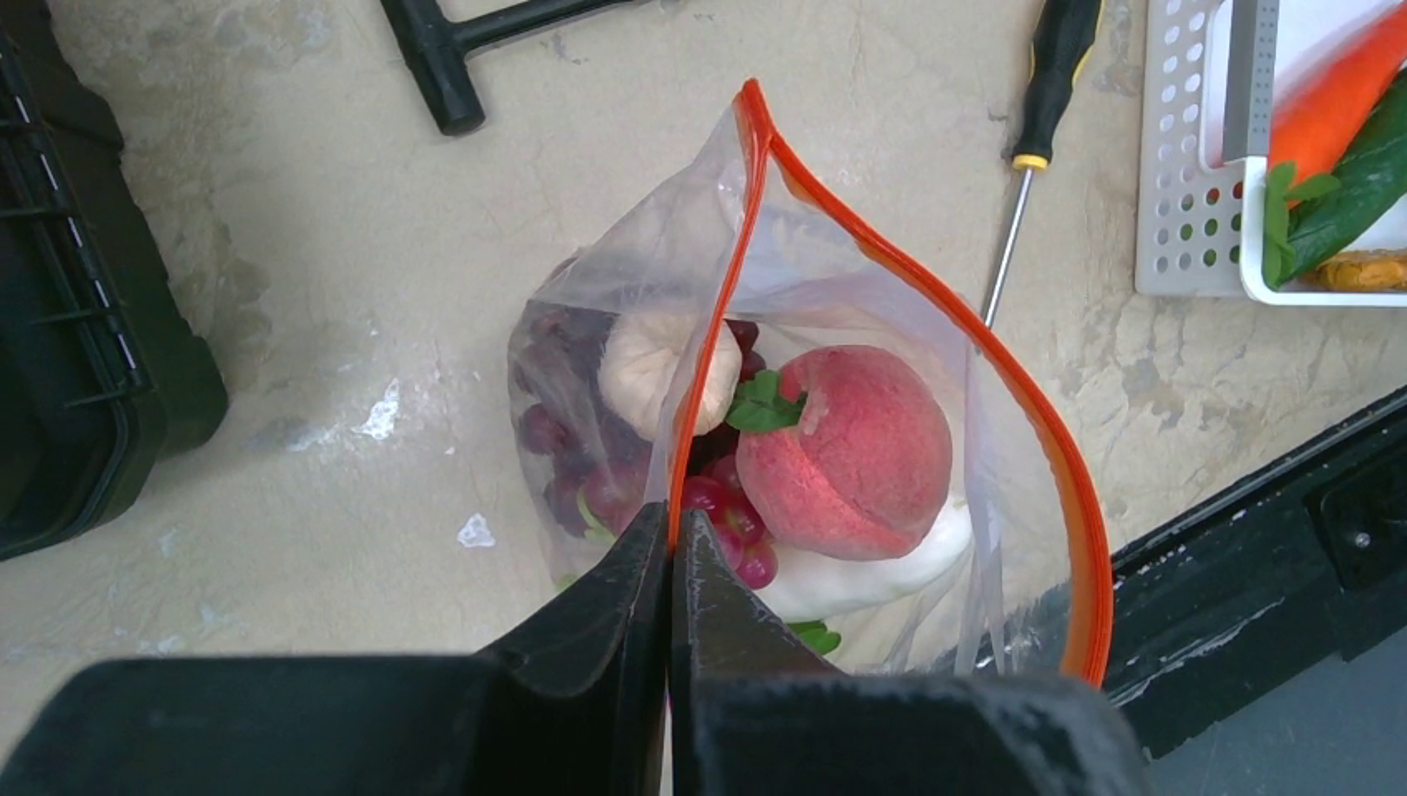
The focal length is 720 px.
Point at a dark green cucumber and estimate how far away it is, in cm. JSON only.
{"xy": [1336, 216], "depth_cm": 37.8}
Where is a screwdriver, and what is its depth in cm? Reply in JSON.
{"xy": [1052, 75], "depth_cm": 35.8}
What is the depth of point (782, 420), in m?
0.234
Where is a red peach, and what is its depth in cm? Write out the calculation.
Pixel: (847, 473)
Edges: (797, 546), (907, 363)
Size in the image = sqrt((907 - 797)^2 + (546 - 363)^2) = 214 px
Real size: about 6.9 cm
Depth = focal length * real size / size in the image = 720 * 6.9 / 214 = 23.2 cm
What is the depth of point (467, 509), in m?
0.344
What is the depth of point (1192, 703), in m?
0.426
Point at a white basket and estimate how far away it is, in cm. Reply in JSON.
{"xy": [1208, 73], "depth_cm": 34.1}
